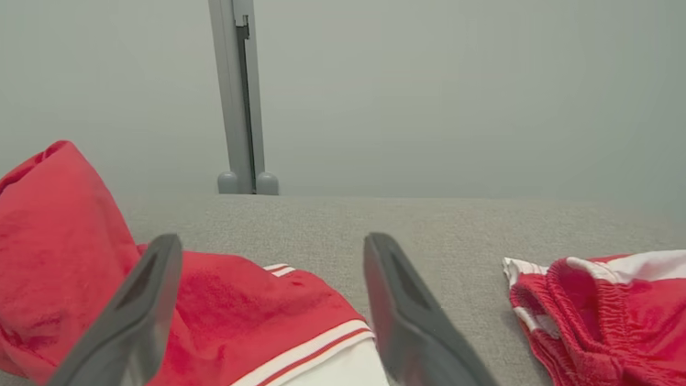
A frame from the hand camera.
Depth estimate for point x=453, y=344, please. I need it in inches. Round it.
3in
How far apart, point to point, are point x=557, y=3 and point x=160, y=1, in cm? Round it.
57cm
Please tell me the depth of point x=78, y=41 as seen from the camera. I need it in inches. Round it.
27in
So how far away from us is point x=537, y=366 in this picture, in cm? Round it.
28cm
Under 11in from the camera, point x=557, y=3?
no
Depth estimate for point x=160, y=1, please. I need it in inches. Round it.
26in
